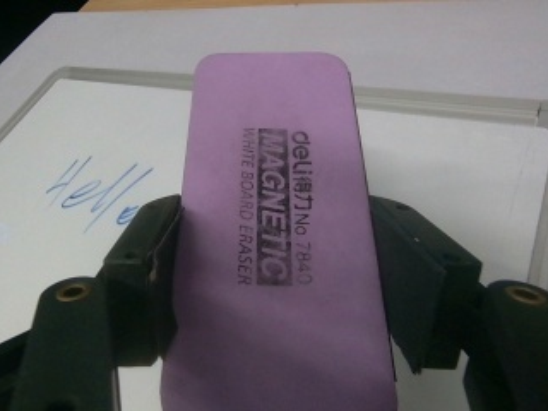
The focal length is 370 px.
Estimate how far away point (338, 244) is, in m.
0.084
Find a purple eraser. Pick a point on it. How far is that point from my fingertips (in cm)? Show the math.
Where the fingertips would meet: at (264, 233), depth ≈ 11.2 cm
Purple eraser: at (279, 346), depth ≈ 7.8 cm
Ahead = object depth - fingertip depth = 7.8 - 11.2 = -3.4 cm
Right of the fingertips ≈ 0.0 cm
Down from the fingertips ≈ 2.1 cm
Distance = √(ahead² + right² + down²) = √((-3.4)² + 0.0² + 2.1²) = 4.0 cm
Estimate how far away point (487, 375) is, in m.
0.062
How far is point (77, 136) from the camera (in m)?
0.322
